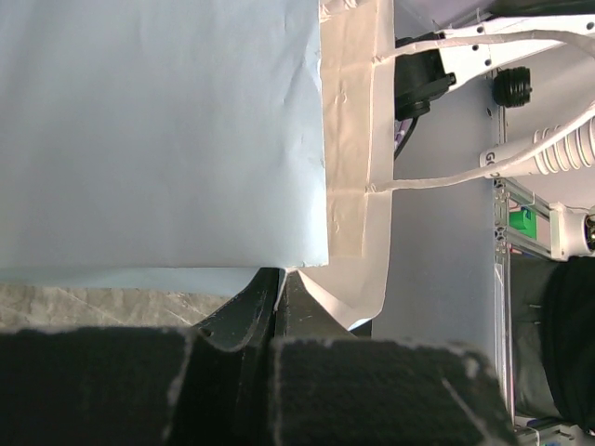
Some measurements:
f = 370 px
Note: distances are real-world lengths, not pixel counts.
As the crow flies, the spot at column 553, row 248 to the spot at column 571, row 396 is thirty-five centimetres.
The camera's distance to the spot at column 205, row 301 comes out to thirty-seven centimetres.
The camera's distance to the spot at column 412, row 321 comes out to fifty-seven centimetres.
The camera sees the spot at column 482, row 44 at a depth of thirty-nine centimetres.
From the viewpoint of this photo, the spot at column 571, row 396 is seventy-eight centimetres away.
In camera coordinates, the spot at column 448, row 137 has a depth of seventy-one centimetres.
